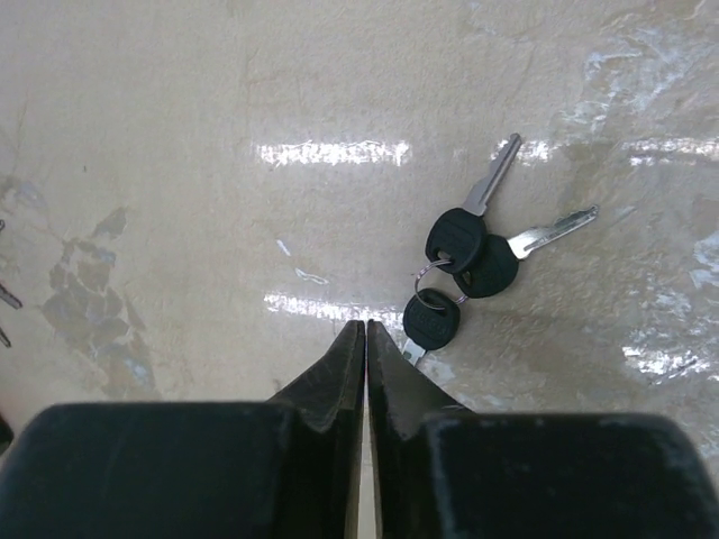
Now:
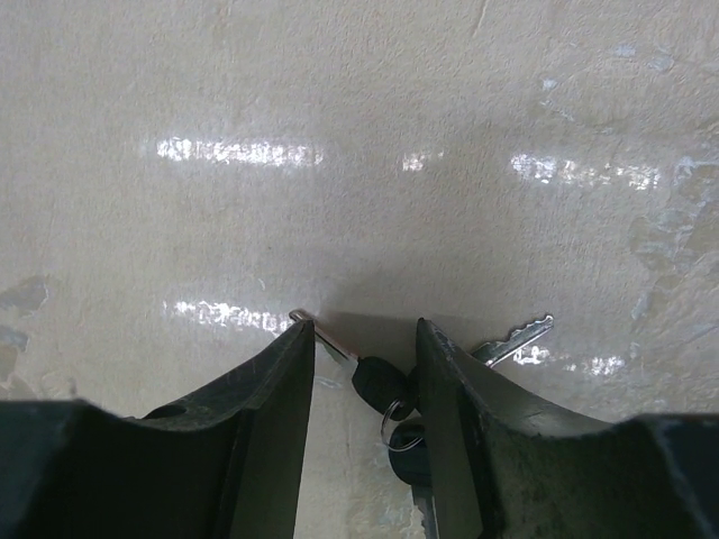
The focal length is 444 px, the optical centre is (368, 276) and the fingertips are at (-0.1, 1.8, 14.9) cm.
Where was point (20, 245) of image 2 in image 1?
[109, 185]
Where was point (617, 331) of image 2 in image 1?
[547, 219]
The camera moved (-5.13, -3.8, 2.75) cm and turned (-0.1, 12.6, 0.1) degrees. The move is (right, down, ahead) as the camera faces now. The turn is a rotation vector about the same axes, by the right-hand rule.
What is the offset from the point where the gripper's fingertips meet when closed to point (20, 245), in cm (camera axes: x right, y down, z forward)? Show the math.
Match in image 1: (109, 185)
Lens distortion: small
Without the rotation = (109, 185) rotated by (0.1, -12.6, -0.1) degrees = (-44, 169)
Shift in y = 169 − 245 = -76 px
Pixels from centre = 169 − 276 = -107 px
Depth = (focal length × move down − pixels from centre × move ahead) / shift = (444 × (-3.8) − (-107) × 2.75) / (-76) = (-1687.2 − (-294.25)) / (-76) = -1392.95 / (-76) = 18.3 cm
Right of the camera ≈ -14.6 cm
Down from the camera ≈ -1.3 cm
From the fingertips = (right, down, depth) − fingertips = (-14.6, -1.3, 18.3) − (-0.1, 1.8, 14.9) = (-14.5, -3.1, 3.4) cm
Between the fingers? no
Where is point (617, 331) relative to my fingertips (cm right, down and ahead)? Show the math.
Match in image 1: (547, 219)
Lens distortion: small
Without the rotation = (547, 219) rotated by (0.1, -12.6, -0.1) degrees = (441, 221)
Shift in x = 441 − 617 = -176 px
Pixels from centre = 441 − 368 = 73 px
Depth = (focal length × move right − pixels from centre × move ahead) / shift = (444 × (-5.13) − 73 × 2.75) / (-176) = (-2277.72 − 200.75) / (-176) = -2478.47 / (-176) = 14.1 cm
Right of the camera = (x − centre x) × depth / focal length = (617 − 368) × 14.1 / 444 = 7.9 cm
Down from the camera = (y − centre y) × depth / focal length = (331 − 276) × 14.1 / 444 = 1.7 cm
From the fingertips = (right, down, depth) − fingertips = (7.9, 1.7, 14.1) − (-0.1, 1.8, 14.9) = (8.0, -0.1, -0.8) cm
Between the fingers? no
